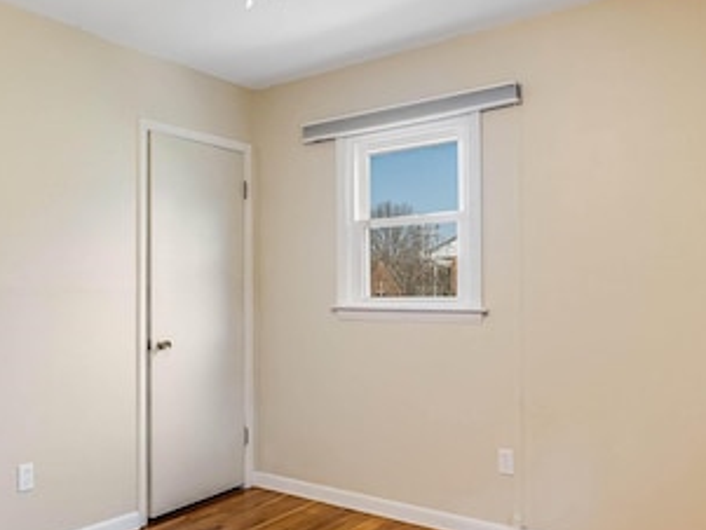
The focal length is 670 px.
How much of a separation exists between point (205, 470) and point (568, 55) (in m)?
2.83

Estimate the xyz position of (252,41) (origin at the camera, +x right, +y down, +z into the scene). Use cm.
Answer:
(-53, -113, 342)

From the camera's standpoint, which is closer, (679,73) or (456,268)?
(679,73)

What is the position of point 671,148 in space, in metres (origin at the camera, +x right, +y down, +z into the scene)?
(1.27, -0.47, 3.02)

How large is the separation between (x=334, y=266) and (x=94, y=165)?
1440 millimetres

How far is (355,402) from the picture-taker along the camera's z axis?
3791 millimetres

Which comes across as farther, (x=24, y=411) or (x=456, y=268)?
(x=456, y=268)

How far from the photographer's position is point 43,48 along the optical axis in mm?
2947

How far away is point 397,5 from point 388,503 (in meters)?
2.49

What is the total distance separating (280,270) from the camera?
4.09m

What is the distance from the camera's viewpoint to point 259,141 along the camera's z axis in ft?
13.8

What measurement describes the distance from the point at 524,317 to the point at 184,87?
7.13 ft

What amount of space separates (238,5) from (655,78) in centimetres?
179

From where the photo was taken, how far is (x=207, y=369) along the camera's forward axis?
3.82 metres

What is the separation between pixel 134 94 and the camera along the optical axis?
3.41m

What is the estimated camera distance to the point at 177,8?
2968mm

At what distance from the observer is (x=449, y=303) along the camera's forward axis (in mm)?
3544

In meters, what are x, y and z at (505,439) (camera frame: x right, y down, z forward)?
(0.70, 0.84, 3.33)

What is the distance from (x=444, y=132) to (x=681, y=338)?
1.44 m

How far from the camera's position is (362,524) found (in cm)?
353
